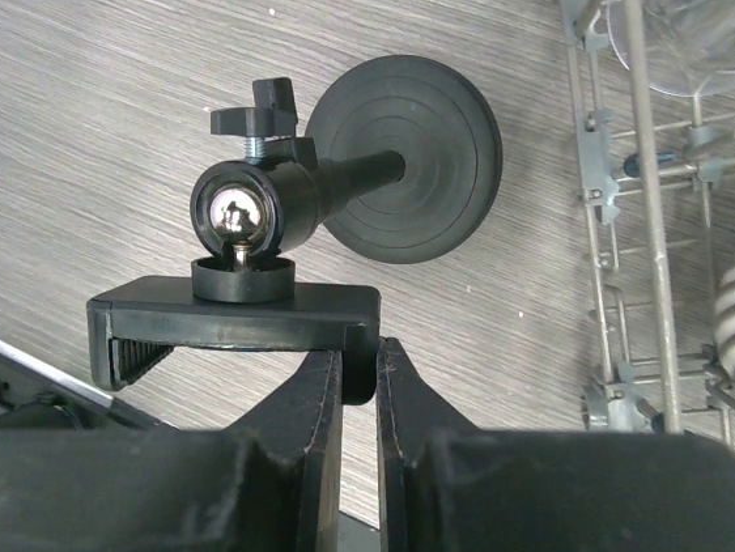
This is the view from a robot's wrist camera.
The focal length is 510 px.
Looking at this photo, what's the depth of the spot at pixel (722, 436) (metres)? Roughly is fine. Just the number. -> 0.28
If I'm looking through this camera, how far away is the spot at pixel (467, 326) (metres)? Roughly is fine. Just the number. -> 0.31
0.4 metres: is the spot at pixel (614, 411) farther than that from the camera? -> no
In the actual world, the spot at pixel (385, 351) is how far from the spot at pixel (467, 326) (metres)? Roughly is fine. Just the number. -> 0.20
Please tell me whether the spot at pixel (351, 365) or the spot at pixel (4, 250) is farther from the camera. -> spot at pixel (4, 250)
